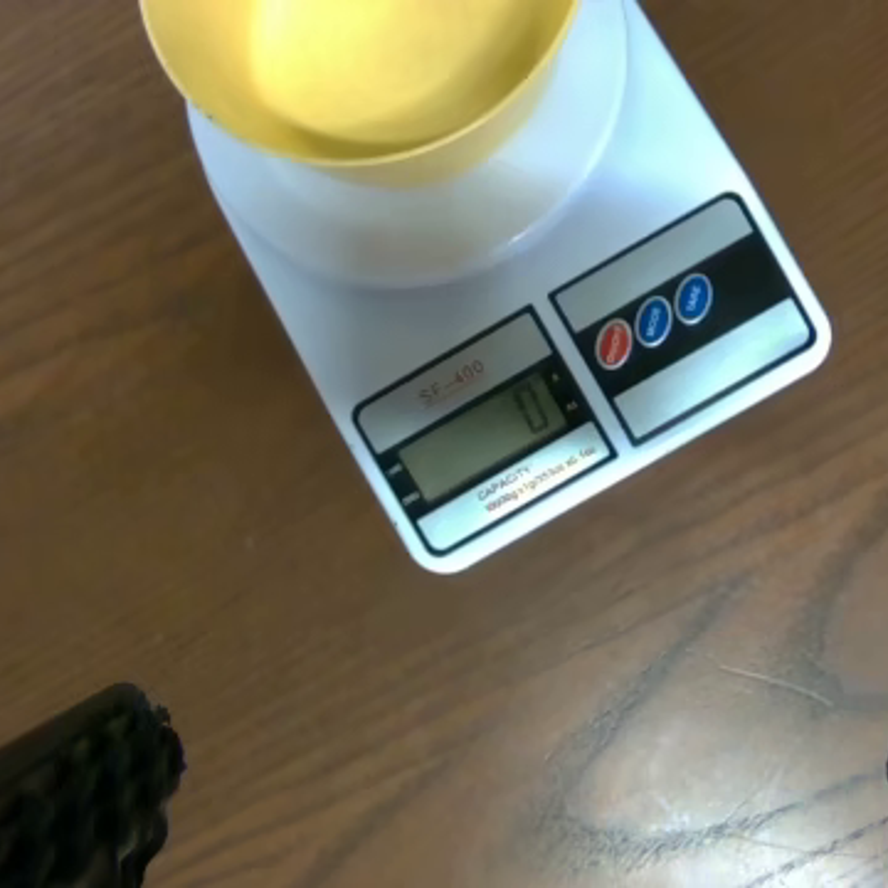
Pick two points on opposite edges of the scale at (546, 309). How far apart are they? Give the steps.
Real size ≈ 15.0 cm
Edge pixels: (301, 354), (712, 123)
Size in the image = sqrt((712 - 301)^2 + (354 - 123)^2) = 471 px
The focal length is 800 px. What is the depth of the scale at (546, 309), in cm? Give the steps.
Distance = focal length * real size / size in the image = 800 * 15.0 / 471 = 25.5 cm
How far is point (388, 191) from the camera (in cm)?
23.7
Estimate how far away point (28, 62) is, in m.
0.300
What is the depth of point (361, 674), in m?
0.271
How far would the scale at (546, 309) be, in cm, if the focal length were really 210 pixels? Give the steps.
Distance = focal length * real size / size in the image = 210 * 15.0 / 471 = 6.7 cm
